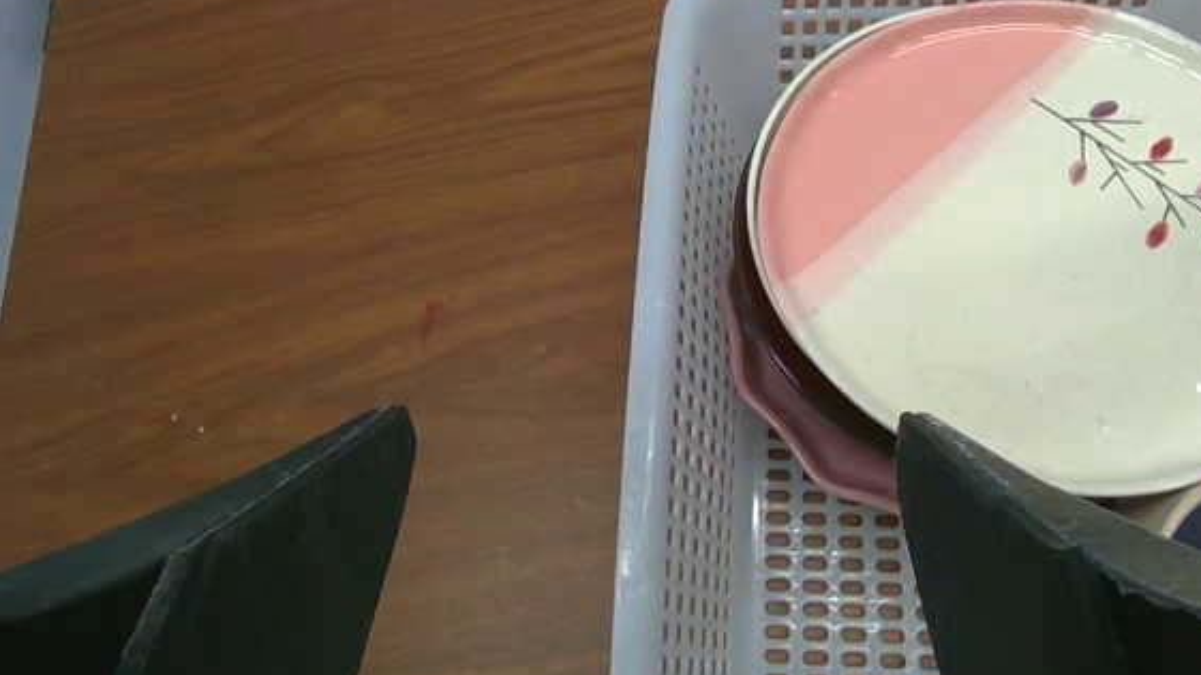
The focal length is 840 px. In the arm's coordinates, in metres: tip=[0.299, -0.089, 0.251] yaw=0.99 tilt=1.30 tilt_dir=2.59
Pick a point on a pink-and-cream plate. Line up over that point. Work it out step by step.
Pink-and-cream plate: at (1041, 226)
Where the gripper would land: (715, 580)
Offset right in the image ≈ 0.125 m
Offset up in the image ≈ 0.113 m
Image right, in the arm's axes = (cos(yaw), sin(yaw)) = (cos(0.99), sin(0.99)) = (0.549, 0.836)
Image up, in the arm's axes = (-sin(yaw), cos(yaw)) = (-0.836, 0.549)
Move = offset right * image right + offset up * image up = 0.125 * (0.549, 0.836) + 0.113 * (-0.836, 0.549) = (-0.026, 0.167) m
Target = tip + move = (0.299, -0.089) + (-0.026, 0.167) = (0.273, 0.078) m
Distance to move = sqrt((-0.026)^2 + 0.167^2) = 0.169 m
Lined up before the move (within 0.02 m)? 0.169 >= 0.02, so no
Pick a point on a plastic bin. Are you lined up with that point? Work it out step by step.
Plastic bin: at (771, 643)
Where the gripper would land: (715, 580)
Offset right in the image ≈ 0.020 m
Offset up in the image ≈ -0.020 m
Image right, in the arm's axes = (cos(yaw), sin(yaw)) = (cos(0.99), sin(0.99)) = (0.549, 0.836)
Image up, in the arm's axes = (-sin(yaw), cos(yaw)) = (-0.836, 0.549)
Move = offset right * image right + offset up * image up = 0.020 * (0.549, 0.836) + (-0.020) * (-0.836, 0.549) = (0.028, 0.006) m
Target = tip + move = (0.299, -0.089) + (0.028, 0.006) = (0.327, -0.083) m
Distance to move = sqrt(0.028^2 + 0.006^2) = 0.029 m
Lined up (within 0.02 m)? 0.029 >= 0.02, so no
